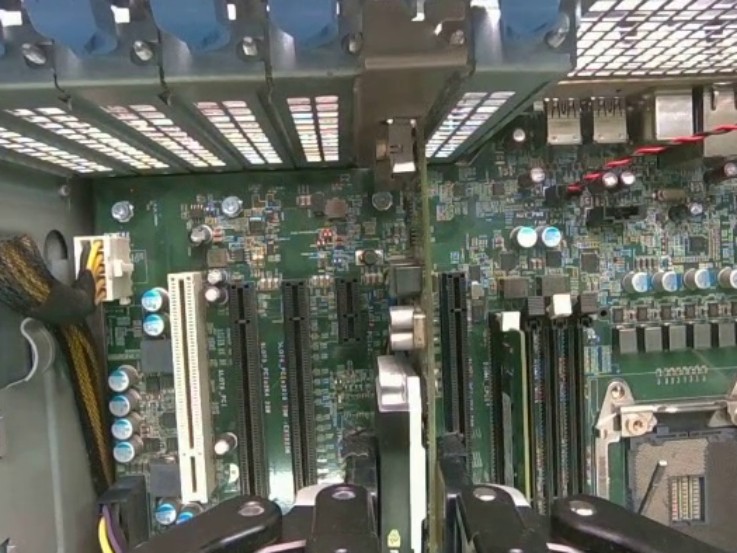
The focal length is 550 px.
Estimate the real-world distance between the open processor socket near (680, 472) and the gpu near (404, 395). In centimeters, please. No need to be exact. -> Roughly 15 cm.
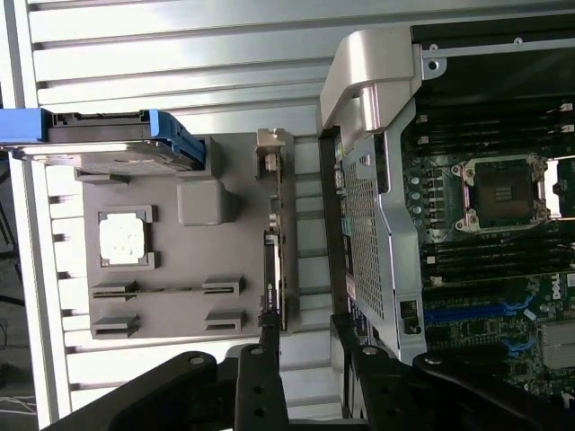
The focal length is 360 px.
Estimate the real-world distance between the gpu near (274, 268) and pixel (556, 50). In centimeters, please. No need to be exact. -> Roughly 24 cm.
